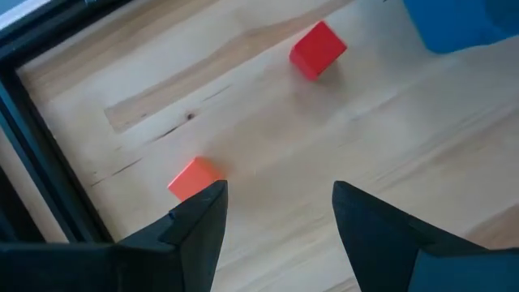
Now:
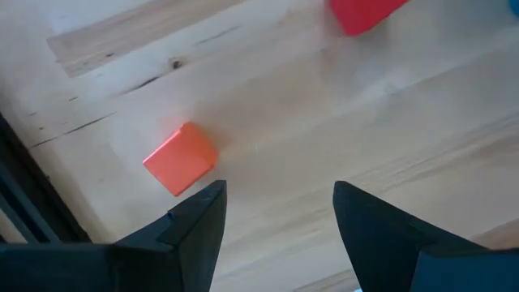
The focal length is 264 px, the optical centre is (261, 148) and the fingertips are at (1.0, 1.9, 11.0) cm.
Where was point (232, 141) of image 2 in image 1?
[235, 167]
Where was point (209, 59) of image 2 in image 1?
[213, 109]
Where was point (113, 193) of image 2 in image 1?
[144, 219]
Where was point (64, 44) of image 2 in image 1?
[114, 111]
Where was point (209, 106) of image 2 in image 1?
[215, 143]
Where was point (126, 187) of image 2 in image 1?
[154, 213]
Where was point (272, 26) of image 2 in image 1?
[254, 81]
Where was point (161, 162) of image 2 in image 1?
[181, 186]
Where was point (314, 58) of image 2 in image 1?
[288, 100]
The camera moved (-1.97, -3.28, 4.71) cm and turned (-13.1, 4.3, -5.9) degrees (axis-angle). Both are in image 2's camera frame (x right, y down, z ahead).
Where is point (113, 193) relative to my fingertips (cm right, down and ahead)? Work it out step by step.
In image 1: (144, 219)
Lens distortion: small
Corrected for the turn = (144, 219) rotated by (13.1, -4.3, 5.9) degrees = (120, 145)
Disparity in y = 145 − 193 = -48 px
Pixels from centre = 145 − 148 = -3 px
Depth = (focal length × move down − pixels from centre × move ahead) / disparity = (264 × (-3.28) − (-3) × 4.71) / (-48) = (-865.92 − (-14.13)) / (-48) = -851.79 / (-48) = 17.7 cm
Right of the camera = (x − centre x) × depth / focal length = (113 − 261) × 17.7 / 264 = -9.9 cm
Down from the camera = (y − centre y) × depth / focal length = (193 − 148) × 17.7 / 264 = 3.0 cm
Offset = (right, down, depth) − fingertips = (-9.9, 3.0, 17.7) − (1.0, 1.9, 11.0) = (-10.9, 1.1, 6.7) cm
If I closed now, would that point be between the fingertips? no
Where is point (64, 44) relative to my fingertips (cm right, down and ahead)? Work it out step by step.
In image 1: (114, 111)
Lens distortion: small
Corrected for the turn = (114, 111) rotated by (13.1, -4.3, 5.9) degrees = (84, 24)
Disparity in x = 84 − 64 = 20 px
Pixels from centre = 84 − 261 = -177 px
Depth = (focal length × move right − pixels from centre × move ahead) / disparity = (264 × (-1.97) − (-177) × 4.71) / 20 = (-520.08 − (-833.67)) / 20 = 313.59 / 20 = 15.7 cm
Right of the camera ≈ -11.9 cm
Down from the camera ≈ -6.3 cm
Offset = (right, down, depth) − fingertips = (-11.9, -6.3, 15.7) − (1.0, 1.9, 11.0) = (-12.9, -8.2, 4.7) cm
If I closed now, would that point be between the fingertips? no
